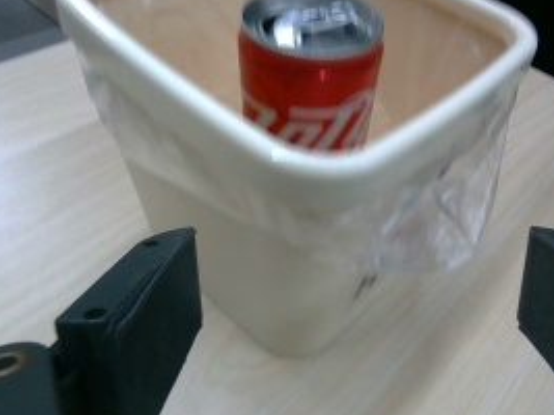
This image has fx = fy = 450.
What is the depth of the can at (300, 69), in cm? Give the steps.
Physical span ≈ 5.2 cm
Endpoints: (241, 69), (378, 69)
Span in pixels = 378 - 241 = 137 px
Distance = focal length × physical span / span in pixels = 450 × 5.2 / 137 = 17.1 cm
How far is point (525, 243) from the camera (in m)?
0.319
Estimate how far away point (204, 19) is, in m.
0.237
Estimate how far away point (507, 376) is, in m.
0.254
